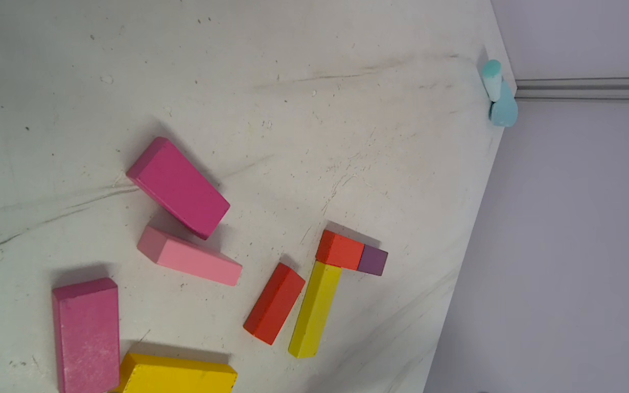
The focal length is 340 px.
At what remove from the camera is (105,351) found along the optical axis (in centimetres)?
18.6

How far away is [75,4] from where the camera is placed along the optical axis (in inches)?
6.49

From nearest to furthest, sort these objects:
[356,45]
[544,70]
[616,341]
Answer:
1. [356,45]
2. [616,341]
3. [544,70]

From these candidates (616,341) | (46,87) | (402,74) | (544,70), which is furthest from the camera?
(544,70)

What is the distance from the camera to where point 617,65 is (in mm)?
624

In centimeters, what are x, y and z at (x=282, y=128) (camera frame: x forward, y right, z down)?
(27.5, -2.6, -5.0)

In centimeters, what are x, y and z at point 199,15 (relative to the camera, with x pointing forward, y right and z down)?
(21.0, -7.0, -10.1)

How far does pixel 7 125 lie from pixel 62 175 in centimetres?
2.9

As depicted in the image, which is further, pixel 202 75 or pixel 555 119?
pixel 555 119

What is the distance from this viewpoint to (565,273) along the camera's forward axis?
639 millimetres

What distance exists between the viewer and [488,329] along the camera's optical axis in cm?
68.0

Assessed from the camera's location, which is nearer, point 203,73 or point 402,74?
point 203,73

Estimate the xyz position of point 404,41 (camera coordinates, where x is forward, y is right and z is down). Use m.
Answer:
(0.384, 0.096, -0.155)

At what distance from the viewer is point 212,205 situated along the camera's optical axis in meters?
0.222

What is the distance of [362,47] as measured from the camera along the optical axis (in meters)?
0.332

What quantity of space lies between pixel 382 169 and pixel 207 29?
0.243 metres

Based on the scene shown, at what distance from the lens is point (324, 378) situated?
0.393m

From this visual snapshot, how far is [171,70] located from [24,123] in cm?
7.9

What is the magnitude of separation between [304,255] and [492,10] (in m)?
0.478

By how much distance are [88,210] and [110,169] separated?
2.4 cm

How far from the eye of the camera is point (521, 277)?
2.219 ft

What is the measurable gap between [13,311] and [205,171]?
124 mm

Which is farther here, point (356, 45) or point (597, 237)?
point (597, 237)
